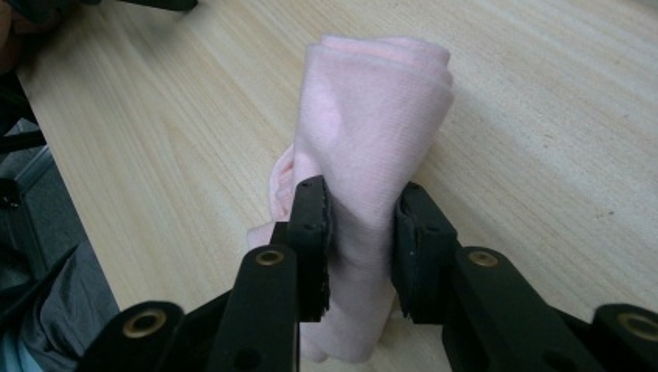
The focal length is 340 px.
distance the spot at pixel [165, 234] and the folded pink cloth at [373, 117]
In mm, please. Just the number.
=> 115
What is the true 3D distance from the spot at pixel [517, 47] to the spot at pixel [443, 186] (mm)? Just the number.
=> 55
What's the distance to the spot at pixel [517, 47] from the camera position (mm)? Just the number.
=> 115
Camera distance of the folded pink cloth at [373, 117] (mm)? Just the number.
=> 82
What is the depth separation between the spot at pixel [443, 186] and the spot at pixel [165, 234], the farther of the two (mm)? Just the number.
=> 37
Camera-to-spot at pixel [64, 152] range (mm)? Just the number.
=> 187
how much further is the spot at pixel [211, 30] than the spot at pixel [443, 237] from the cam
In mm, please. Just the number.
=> 96
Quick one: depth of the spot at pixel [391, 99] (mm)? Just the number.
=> 80
